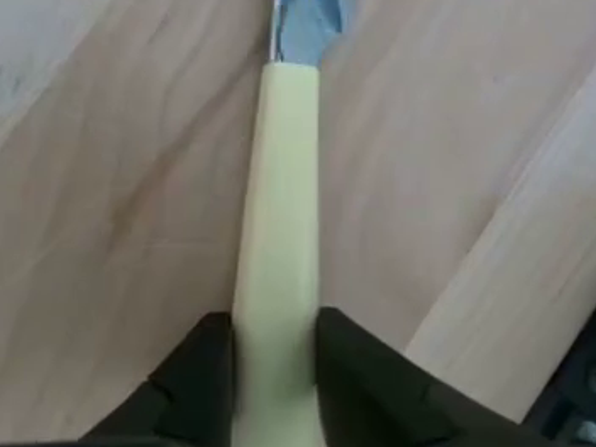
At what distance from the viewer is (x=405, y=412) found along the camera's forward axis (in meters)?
0.068

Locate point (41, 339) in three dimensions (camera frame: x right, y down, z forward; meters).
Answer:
(-0.047, 0.021, 0.095)

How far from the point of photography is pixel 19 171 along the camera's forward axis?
8.9cm

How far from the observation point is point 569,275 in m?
0.136

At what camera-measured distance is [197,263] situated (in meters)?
0.103

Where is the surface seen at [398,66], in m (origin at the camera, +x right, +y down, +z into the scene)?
(0.019, -0.031, 0.113)

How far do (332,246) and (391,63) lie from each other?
0.125 feet

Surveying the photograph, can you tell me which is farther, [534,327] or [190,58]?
[534,327]

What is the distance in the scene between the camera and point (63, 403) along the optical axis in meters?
0.098

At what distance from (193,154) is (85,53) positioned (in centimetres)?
2.6

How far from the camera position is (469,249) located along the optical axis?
4.97 inches

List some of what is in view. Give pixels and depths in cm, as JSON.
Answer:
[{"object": "cream-handled knife", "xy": [283, 305], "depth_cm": 10.3}]

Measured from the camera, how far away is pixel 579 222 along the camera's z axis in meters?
0.134

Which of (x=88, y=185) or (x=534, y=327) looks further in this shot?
(x=534, y=327)

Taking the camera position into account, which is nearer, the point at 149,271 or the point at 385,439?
the point at 385,439

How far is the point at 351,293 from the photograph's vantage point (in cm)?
11.8

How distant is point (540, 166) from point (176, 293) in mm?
83
